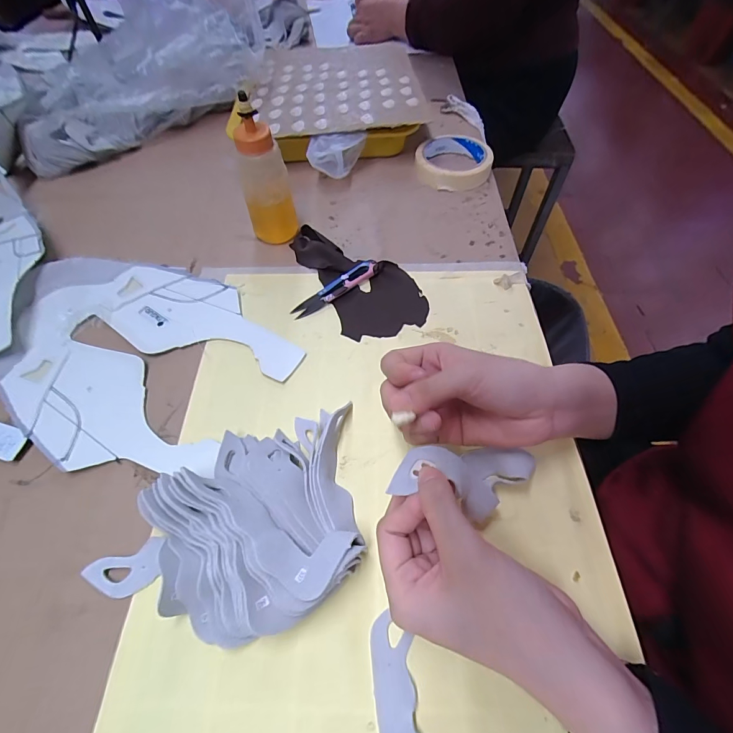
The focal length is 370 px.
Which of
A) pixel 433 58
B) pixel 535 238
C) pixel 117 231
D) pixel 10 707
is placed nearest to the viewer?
pixel 10 707

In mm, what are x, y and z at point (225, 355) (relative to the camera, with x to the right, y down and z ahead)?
(-128, -10, 340)

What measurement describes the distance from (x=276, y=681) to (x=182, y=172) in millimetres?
552

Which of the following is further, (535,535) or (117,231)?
(117,231)

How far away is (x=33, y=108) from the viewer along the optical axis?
0.482 metres

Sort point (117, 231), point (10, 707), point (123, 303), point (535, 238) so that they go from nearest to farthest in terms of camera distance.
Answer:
point (10, 707) < point (123, 303) < point (117, 231) < point (535, 238)

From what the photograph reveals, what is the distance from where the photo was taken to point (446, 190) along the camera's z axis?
1.514 ft

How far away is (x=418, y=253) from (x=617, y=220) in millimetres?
1827

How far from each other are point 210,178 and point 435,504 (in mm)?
493

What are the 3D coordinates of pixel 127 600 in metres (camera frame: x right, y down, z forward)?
(-0.154, 0.150, 0.239)

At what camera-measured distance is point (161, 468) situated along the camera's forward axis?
0.938 ft

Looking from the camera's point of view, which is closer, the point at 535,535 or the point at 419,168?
the point at 535,535

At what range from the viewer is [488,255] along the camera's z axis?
40.6 cm

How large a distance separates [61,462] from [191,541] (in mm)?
135

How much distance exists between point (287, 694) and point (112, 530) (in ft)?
0.521

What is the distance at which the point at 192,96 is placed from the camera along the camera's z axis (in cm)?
51.8

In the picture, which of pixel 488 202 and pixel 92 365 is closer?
pixel 92 365

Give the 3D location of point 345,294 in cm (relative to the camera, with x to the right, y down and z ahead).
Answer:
(-2.1, -7.3, 37.4)

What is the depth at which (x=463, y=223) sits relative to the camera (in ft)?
1.429

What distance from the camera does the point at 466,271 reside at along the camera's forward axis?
0.392 meters

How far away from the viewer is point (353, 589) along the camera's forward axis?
0.796 feet

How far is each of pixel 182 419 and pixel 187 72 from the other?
1.561 ft

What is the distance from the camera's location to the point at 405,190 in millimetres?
468
